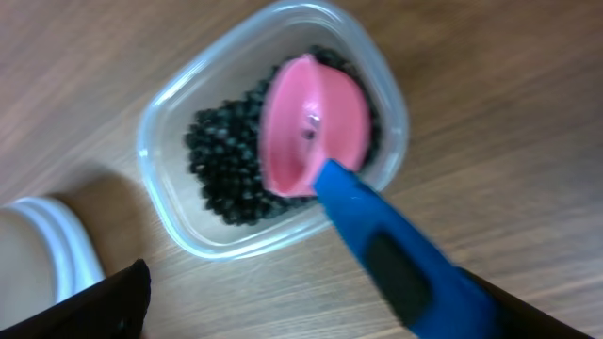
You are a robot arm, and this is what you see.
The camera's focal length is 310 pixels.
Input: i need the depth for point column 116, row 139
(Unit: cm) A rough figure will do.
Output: 31 cm from the camera.
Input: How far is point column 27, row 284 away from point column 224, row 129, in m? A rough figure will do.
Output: I'd say 0.23 m.
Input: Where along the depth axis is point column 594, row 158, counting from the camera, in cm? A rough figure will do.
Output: It's roughly 18 cm from the lens.
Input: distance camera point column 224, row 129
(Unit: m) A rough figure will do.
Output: About 0.22 m from the camera.
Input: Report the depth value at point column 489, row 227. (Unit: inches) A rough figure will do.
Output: I'd estimate 8 in.
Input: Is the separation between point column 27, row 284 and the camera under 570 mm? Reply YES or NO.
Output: YES.
